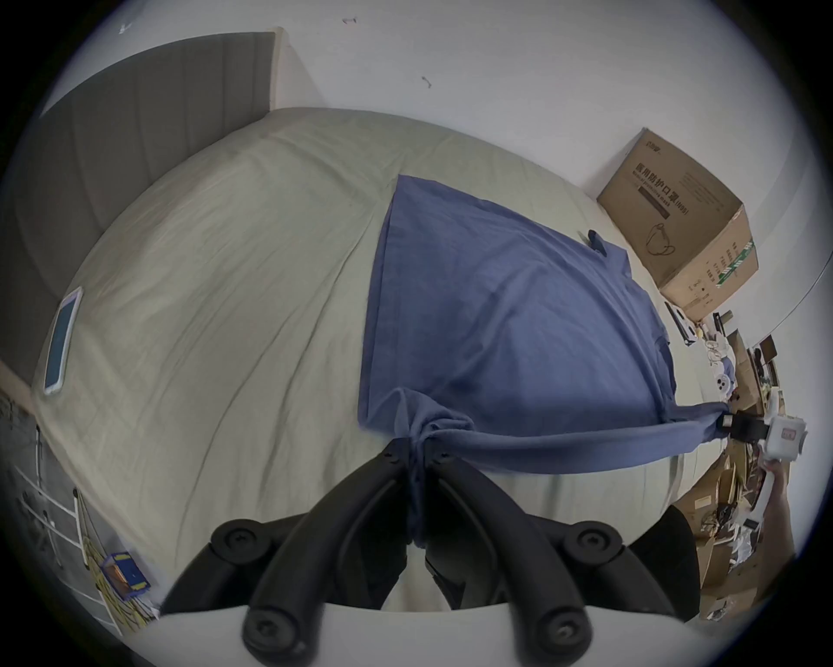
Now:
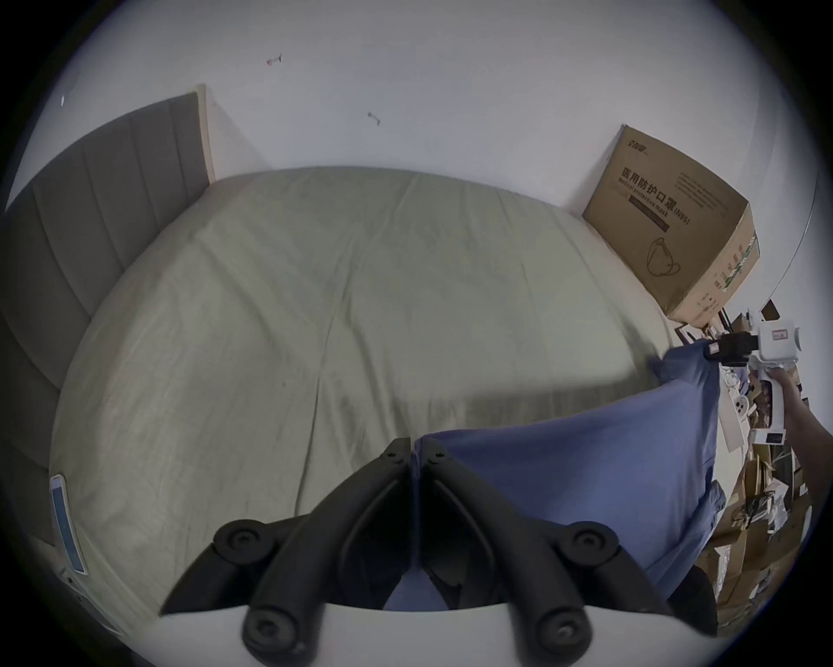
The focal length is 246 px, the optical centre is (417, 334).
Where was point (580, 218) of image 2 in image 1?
[594, 199]
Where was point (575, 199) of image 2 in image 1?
[592, 183]
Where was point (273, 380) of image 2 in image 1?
[341, 205]
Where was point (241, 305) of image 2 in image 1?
[316, 170]
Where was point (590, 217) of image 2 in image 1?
[603, 200]
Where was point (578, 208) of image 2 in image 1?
[594, 191]
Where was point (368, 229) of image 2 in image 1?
[415, 152]
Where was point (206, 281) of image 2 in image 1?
[283, 158]
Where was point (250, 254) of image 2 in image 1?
[321, 149]
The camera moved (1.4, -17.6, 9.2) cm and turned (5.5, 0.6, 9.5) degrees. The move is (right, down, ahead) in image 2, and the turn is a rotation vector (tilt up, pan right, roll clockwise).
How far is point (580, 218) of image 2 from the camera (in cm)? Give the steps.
Match in image 1: (594, 199)
Lens distortion: too large to triangulate
Estimated depth ≈ 81.8 cm
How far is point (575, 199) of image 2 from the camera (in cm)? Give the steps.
Match in image 1: (592, 183)
Lens distortion: too large to triangulate
Estimated depth ≈ 81.3 cm
